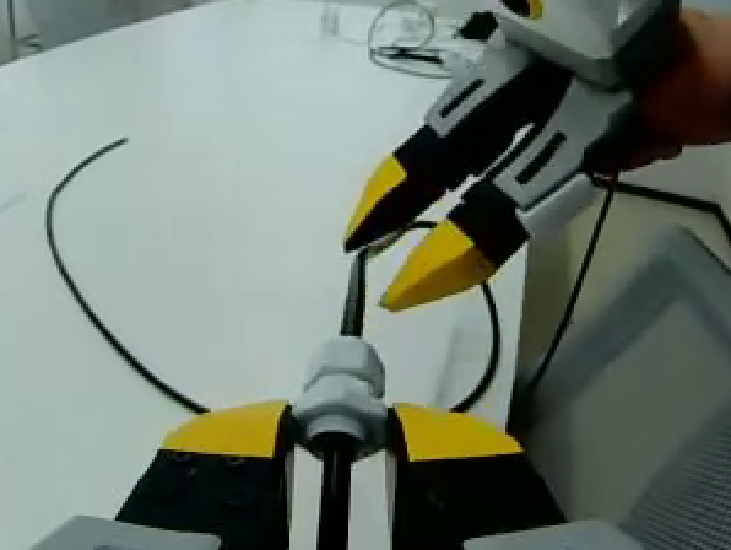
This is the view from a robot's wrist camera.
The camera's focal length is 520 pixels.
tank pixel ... Not found
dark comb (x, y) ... Not in frame
